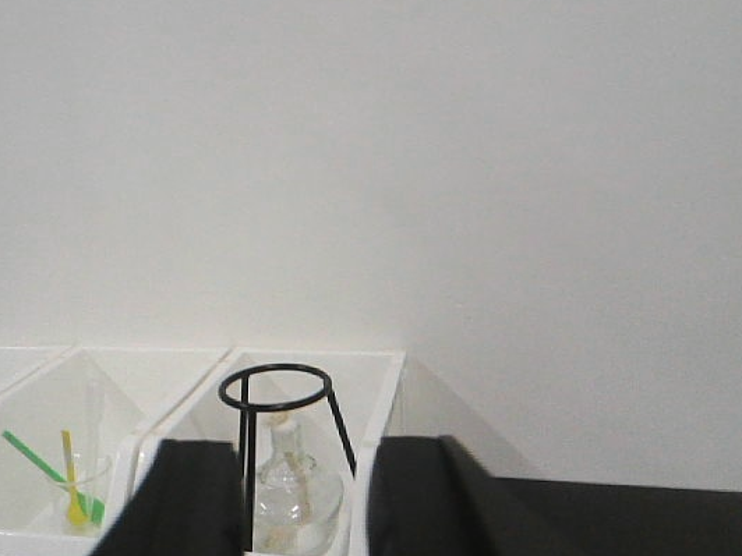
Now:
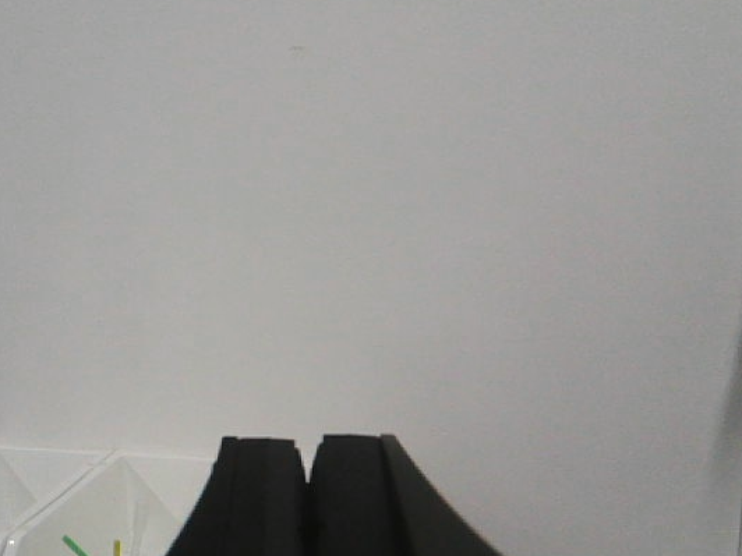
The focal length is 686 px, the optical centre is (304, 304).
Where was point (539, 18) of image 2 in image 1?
out of view
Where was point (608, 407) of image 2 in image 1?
[660, 260]
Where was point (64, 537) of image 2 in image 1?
[5, 433]
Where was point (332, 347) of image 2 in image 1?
[323, 206]
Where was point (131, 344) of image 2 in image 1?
[84, 216]
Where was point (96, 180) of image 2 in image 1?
[26, 9]
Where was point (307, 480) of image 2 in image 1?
on the gripper
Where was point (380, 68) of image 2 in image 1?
out of view
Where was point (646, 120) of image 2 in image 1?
out of view
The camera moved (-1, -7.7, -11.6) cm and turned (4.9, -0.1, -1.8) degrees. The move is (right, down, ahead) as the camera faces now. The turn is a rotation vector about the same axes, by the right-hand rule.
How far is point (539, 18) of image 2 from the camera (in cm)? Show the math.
Match in image 1: out of view, so can't triangulate
Depth by eye ≈ 60.6 cm
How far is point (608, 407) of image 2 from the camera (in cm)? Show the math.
Match in image 1: (660, 260)
Lens distortion: small
Corrected for the turn = (660, 260) rotated by (-4.9, 0.1, 1.8) degrees = (661, 330)
Shift in y = 330 - 407 = -77 px
Pixels from centre = 330 - 304 = 26 px
Depth = (focal length · move down - pixels from centre · move ahead) / shift = (686 · (-7.7) - 26 · (-11.6)) / (-77) = (-5282.2 - (-301.6)) / (-77) = -4980.6 / (-77) = 64.7 cm
